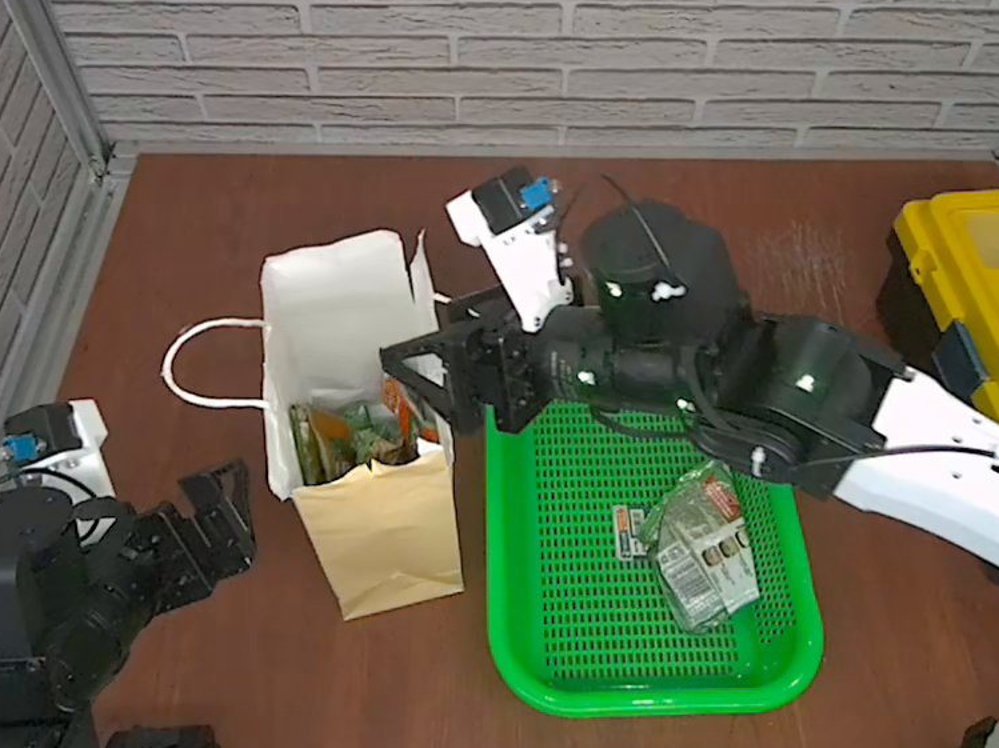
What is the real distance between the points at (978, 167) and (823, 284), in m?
0.31
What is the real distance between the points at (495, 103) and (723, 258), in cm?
76.2
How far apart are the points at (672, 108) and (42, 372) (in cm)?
79.6
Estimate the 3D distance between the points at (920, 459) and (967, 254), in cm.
52.0
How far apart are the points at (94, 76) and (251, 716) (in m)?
0.76
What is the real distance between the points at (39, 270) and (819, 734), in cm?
96.3
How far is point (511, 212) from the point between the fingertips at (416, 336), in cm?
13.6
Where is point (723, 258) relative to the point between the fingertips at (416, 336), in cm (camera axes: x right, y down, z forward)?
16.8, -5.4, -15.9
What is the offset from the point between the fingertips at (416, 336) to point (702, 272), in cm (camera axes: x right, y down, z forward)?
15.4, -4.7, -17.5
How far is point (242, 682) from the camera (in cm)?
83.1
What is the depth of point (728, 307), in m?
0.49
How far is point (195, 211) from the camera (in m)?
1.19
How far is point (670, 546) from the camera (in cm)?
88.3
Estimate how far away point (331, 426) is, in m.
0.87
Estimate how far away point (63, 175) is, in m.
1.21
